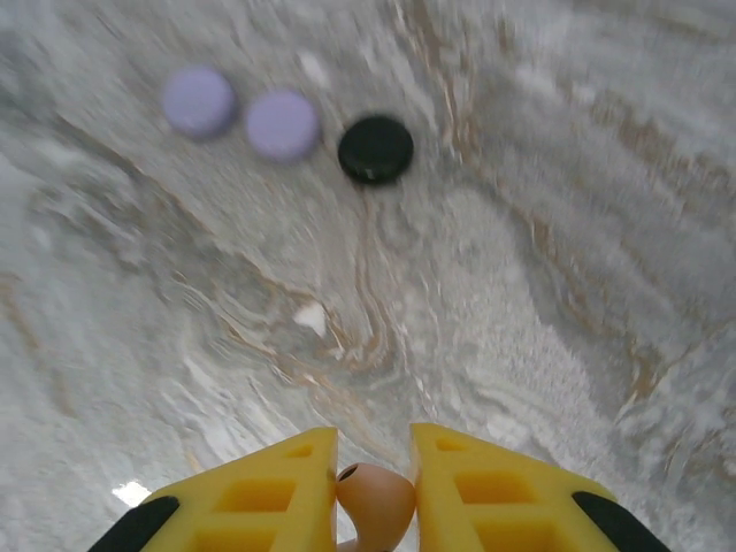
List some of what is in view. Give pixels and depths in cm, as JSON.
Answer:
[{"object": "black round disc", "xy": [375, 148], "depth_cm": 28.3}]

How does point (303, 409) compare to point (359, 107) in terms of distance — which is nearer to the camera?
point (303, 409)

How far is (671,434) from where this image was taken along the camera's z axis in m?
0.251

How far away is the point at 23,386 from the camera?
288mm

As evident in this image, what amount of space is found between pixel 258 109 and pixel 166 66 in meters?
0.098

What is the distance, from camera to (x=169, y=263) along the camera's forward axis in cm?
29.8

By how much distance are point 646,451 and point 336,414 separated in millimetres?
178

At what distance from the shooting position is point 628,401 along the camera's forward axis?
0.842ft

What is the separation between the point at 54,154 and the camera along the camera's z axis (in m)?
0.324

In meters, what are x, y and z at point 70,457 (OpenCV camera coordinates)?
(-0.185, 0.112, 0.276)

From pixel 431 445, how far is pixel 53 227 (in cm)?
33.5

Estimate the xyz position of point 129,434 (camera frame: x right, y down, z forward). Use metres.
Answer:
(-0.149, 0.098, 0.276)

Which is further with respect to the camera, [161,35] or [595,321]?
[161,35]

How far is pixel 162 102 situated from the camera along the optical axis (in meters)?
0.306

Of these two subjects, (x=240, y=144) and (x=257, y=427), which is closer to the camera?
(x=257, y=427)

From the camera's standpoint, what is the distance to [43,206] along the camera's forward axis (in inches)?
12.43

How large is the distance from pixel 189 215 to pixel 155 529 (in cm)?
27.6

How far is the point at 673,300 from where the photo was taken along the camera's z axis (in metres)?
0.267
